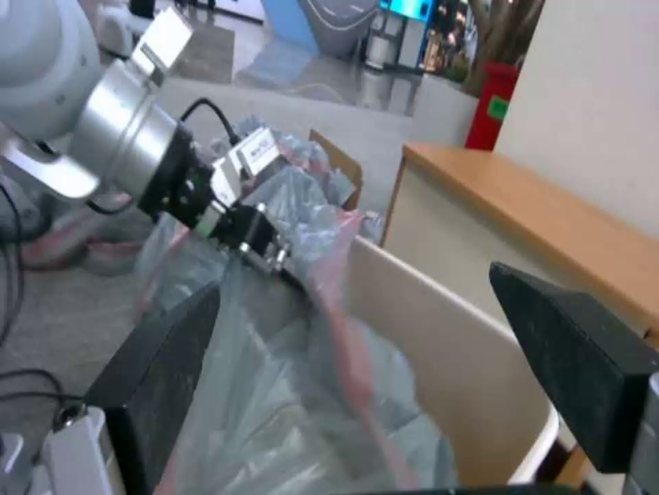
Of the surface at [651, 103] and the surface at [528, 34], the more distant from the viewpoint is the surface at [528, 34].
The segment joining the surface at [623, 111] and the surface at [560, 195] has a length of 152 millimeters.
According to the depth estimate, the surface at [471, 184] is 499 millimeters from the camera.
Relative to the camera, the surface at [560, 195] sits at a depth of 626 millimeters.
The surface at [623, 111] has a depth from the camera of 601 millimeters.
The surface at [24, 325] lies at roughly 677 millimeters from the camera.
